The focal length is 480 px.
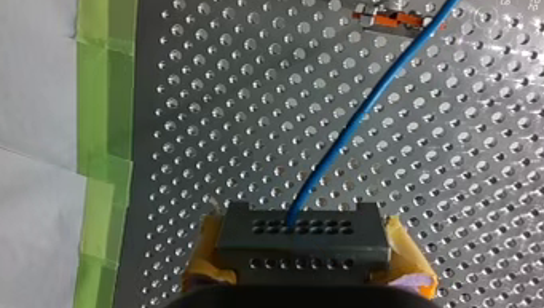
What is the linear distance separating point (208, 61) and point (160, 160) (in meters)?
0.099

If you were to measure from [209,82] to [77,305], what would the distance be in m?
0.274

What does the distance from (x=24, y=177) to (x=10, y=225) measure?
59 mm

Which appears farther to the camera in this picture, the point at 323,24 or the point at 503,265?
the point at 503,265

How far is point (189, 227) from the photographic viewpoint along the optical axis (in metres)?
0.444

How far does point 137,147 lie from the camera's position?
430 millimetres

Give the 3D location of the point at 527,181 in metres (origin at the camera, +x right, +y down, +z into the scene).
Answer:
(0.204, 0.022, 0.375)

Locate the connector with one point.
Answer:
(303, 236)

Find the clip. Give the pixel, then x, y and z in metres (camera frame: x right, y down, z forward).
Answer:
(390, 18), at (0.053, -0.060, 0.213)

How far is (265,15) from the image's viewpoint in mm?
376

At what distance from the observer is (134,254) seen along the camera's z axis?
0.464 meters

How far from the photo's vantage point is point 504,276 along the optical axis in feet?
1.320

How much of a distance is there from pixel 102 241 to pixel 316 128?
235 millimetres

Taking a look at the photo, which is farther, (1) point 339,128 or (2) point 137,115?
(2) point 137,115

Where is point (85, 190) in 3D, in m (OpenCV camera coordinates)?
(-0.172, 0.034, 0.454)

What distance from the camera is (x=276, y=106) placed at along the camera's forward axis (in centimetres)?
39.5

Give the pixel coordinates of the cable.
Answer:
(354, 128)

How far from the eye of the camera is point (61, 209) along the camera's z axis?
466mm

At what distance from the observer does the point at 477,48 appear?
354 millimetres

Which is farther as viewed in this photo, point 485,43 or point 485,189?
point 485,189
